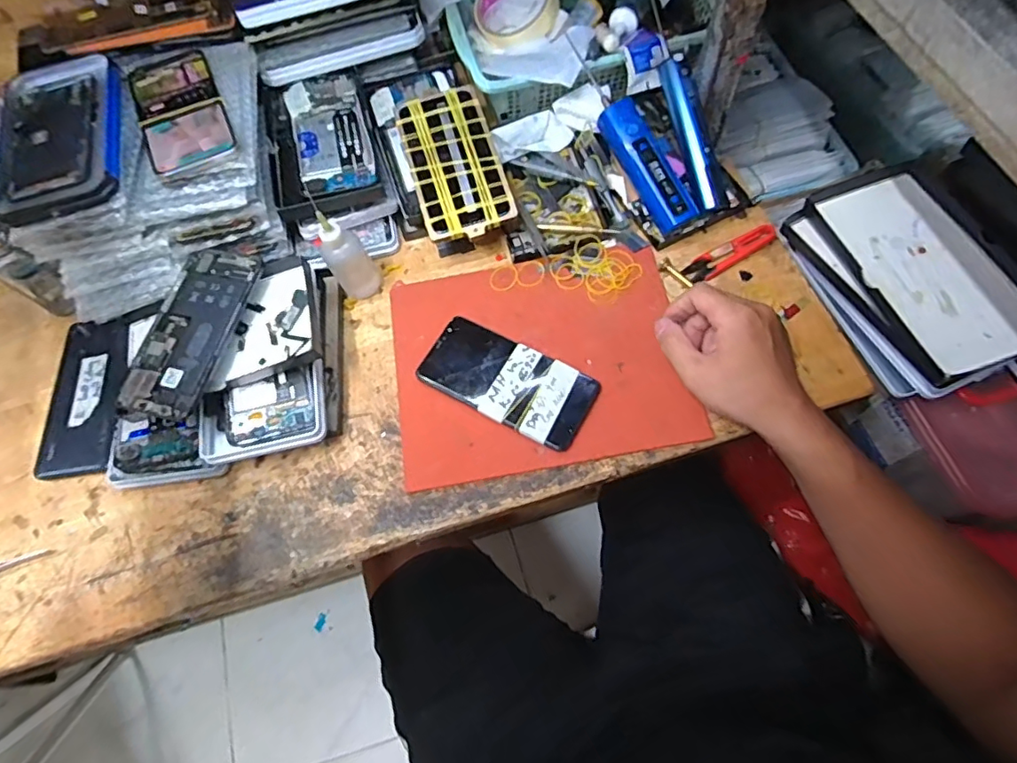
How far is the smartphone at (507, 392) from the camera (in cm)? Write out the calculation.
Edge pixels: (434, 344), (585, 420)
Actual span parallel to the image plane ≈ 14.9 cm
Span in the image = √((585 − 434)² + (420 − 344)²) = 169 px
Focal length ≈ 560 px
Depth = focal length × actual span ÷ span in the image = 560 × 14.9 ÷ 169 = 49.4 cm
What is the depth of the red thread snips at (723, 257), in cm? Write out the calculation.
Edge pixels: (685, 277), (776, 231)
Actual span parallel to the image plane ≈ 9.7 cm
Span in the image = √((776 − 685)² + (277 − 231)²) = 102 px
Depth = focal length × actual span ÷ span in the image = 560 × 9.7 ÷ 102 = 53.3 cm
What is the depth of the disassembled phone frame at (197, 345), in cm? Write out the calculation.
Edge pixels: (231, 253), (147, 416)
Actual span parallel to the image plane ≈ 15.8 cm
Span in the image = √((231 − 147)² + (416 − 253)²) = 183 px
Depth = focal length × actual span ÷ span in the image = 560 × 15.8 ÷ 183 = 48.3 cm
